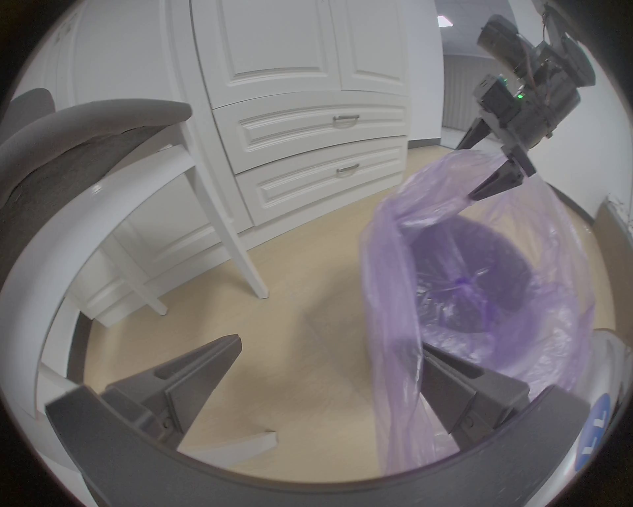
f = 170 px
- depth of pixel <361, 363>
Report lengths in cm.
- 29.3 cm.
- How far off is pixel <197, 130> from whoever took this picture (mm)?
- 305 mm.
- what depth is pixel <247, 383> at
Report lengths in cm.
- 28.8 cm.
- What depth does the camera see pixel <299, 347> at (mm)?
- 336 mm.
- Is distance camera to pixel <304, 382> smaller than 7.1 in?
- No.
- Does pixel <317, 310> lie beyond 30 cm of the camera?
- Yes.
